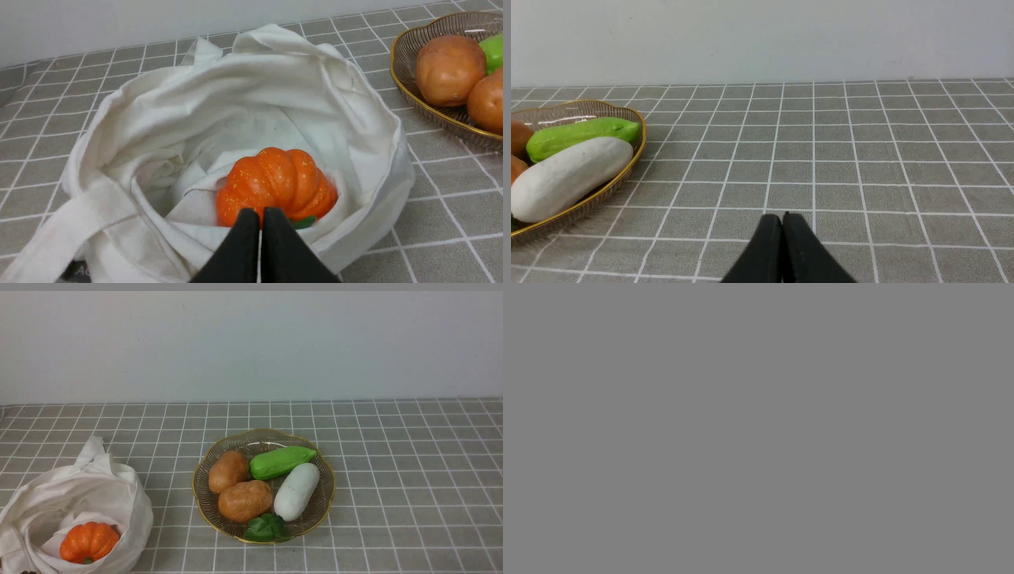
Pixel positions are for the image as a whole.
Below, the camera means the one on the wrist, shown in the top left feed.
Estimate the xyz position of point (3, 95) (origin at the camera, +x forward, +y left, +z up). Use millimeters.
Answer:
(494, 347, 70)

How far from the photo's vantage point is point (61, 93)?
0.48m

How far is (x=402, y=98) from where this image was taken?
1.249 feet

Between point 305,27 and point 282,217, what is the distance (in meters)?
0.48

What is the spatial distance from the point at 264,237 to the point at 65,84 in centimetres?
49.7

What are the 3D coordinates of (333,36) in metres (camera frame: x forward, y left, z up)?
(0.511, -0.115, 0.157)

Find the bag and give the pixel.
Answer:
(251,94)

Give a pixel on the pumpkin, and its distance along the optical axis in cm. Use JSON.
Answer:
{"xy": [275, 181], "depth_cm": 21.0}

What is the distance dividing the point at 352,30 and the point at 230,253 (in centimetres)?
49.7

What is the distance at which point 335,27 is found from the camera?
0.53 metres

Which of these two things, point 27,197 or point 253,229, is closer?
point 253,229

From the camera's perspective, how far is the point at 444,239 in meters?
0.25

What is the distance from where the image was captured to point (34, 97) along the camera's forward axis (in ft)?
1.58

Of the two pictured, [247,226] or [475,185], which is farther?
[475,185]

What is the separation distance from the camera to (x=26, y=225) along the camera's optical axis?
1.043 feet

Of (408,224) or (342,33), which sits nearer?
(408,224)

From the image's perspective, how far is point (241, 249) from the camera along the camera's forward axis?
3.43 inches

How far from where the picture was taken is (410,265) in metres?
0.24

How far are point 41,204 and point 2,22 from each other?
1.134 ft
